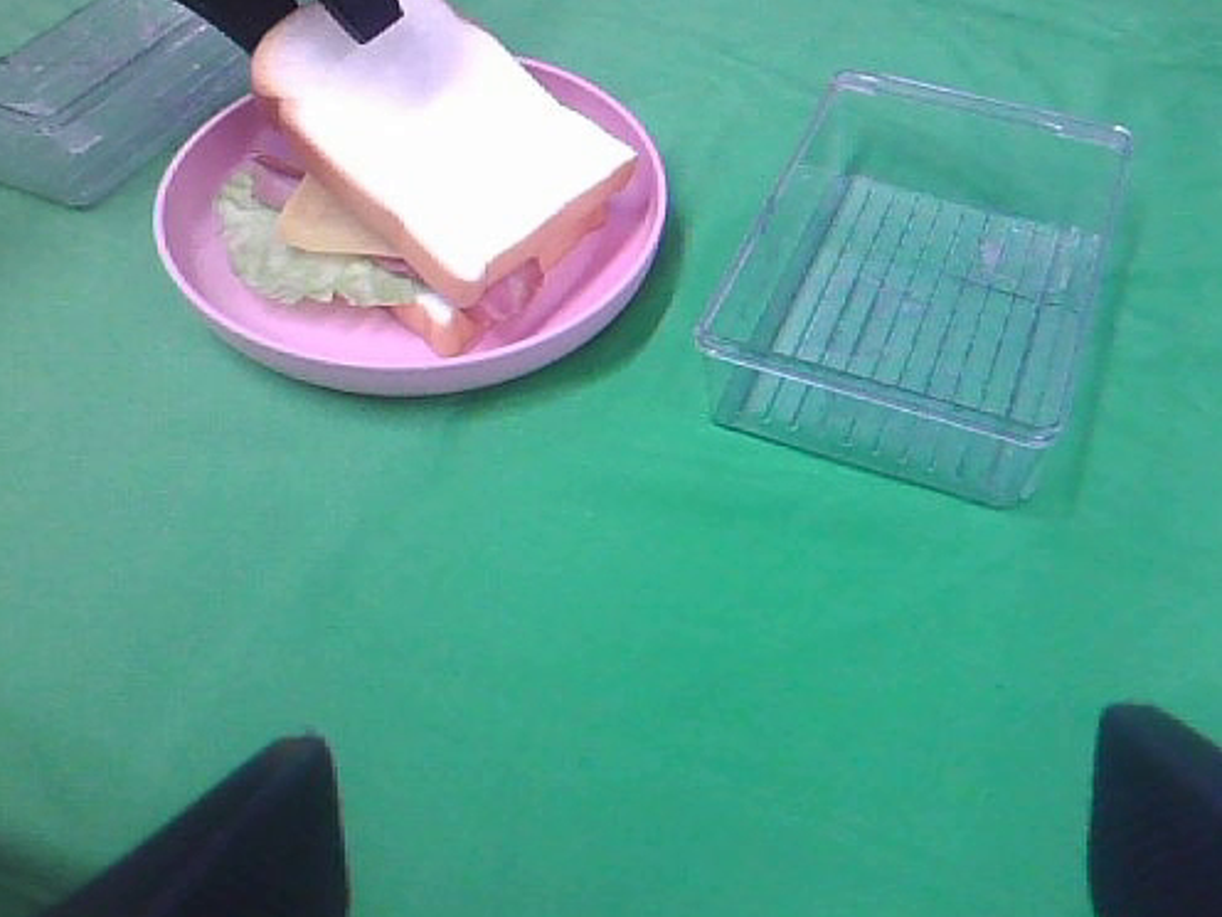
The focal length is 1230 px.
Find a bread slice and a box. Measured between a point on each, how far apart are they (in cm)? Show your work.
Bread slice: pixel (422, 124), depth ≈ 48.3 cm
Box: pixel (900, 319), depth ≈ 51.2 cm
Gap across the image ≈ 20.5 cm
Depth gap = 51.2 - 48.3 = 2.9 cm
Total distance = √(gap across the image² + depth gap²) = √(20.5² + 2.9²) = 20.7 cm
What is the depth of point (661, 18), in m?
0.651
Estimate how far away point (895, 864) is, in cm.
36.2
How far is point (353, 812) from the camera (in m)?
0.367
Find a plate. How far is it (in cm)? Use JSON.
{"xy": [341, 346], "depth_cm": 47.9}
